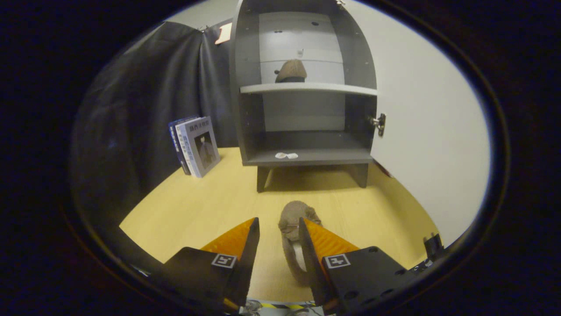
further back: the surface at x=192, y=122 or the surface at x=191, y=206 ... the surface at x=192, y=122
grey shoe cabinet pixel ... x=306, y=157
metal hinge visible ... yep
